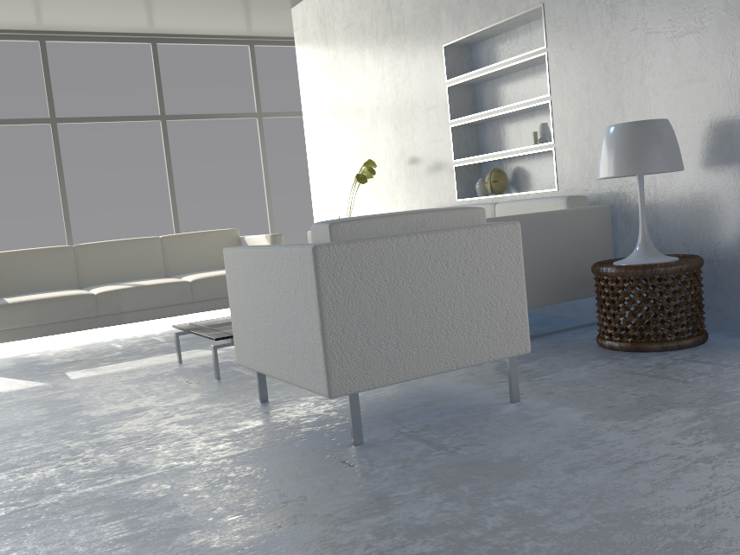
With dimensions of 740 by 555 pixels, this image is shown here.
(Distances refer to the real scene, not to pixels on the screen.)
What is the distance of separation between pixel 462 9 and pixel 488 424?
10.3 feet

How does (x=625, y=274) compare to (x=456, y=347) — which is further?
(x=625, y=274)

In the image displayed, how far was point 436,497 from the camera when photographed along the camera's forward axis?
177 centimetres

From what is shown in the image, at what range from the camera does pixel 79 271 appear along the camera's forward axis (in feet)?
16.6

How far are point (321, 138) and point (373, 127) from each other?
0.90 meters

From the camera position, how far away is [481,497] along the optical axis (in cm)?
174

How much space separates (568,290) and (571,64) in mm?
1190

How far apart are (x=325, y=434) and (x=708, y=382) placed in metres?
1.27

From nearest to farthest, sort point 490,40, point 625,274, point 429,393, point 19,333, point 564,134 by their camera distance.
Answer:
1. point 429,393
2. point 625,274
3. point 564,134
4. point 19,333
5. point 490,40

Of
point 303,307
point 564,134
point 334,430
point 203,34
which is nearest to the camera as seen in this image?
point 303,307

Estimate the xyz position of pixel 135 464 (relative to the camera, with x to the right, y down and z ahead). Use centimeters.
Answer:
(-69, 55, 227)

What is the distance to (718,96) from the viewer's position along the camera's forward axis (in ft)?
10.5

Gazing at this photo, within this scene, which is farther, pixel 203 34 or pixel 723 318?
pixel 203 34

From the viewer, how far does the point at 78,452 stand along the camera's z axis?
97.0 inches

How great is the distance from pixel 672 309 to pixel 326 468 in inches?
66.9

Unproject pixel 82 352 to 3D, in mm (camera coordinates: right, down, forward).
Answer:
(-1753, 456, 4698)

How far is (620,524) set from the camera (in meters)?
1.52

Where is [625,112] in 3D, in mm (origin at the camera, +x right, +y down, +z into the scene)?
(1222, -788, 3657)

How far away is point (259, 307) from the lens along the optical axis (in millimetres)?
2562

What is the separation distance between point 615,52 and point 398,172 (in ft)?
6.92

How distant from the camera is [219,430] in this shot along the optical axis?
256cm

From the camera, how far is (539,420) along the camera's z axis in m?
2.29

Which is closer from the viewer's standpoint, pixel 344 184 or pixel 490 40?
pixel 490 40
